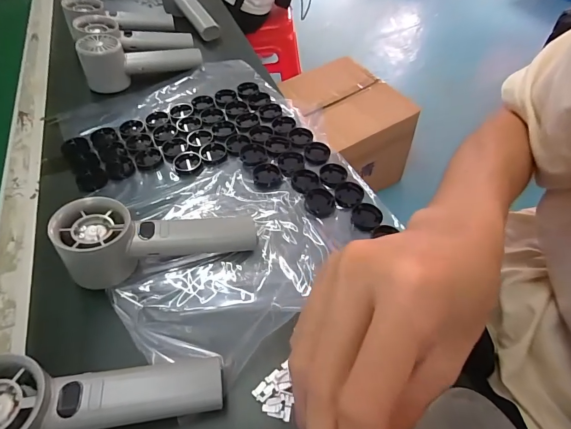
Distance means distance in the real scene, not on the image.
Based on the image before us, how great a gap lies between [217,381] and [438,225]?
17.9cm

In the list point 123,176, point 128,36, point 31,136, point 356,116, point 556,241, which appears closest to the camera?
point 556,241

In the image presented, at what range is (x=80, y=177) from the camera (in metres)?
0.383

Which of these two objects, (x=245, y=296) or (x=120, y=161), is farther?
(x=120, y=161)

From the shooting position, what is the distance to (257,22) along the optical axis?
3.669 ft

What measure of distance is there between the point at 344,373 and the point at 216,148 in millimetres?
334

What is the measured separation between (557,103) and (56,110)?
2.065 ft

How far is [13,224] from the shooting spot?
34.9 centimetres

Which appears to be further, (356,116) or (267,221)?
(356,116)

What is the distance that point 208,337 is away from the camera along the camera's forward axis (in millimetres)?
271

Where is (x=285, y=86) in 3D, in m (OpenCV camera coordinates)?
(0.001, -0.417, 1.143)

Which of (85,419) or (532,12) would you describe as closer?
(85,419)

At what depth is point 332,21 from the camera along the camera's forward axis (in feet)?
6.501

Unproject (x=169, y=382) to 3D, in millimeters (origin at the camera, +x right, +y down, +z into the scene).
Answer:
(-78, 112, 236)

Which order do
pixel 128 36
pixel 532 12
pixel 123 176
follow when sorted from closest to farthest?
pixel 123 176 < pixel 128 36 < pixel 532 12

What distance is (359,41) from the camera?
6.942 feet

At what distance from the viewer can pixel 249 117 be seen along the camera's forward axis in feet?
1.467

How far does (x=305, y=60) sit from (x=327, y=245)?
2003 mm

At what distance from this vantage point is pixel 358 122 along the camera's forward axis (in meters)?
1.069

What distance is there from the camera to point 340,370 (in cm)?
12.8

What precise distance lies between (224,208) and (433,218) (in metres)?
0.213

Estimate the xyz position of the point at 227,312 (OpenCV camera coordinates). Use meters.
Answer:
(-0.045, 0.076, 0.271)

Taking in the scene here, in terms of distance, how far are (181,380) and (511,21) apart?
2199mm
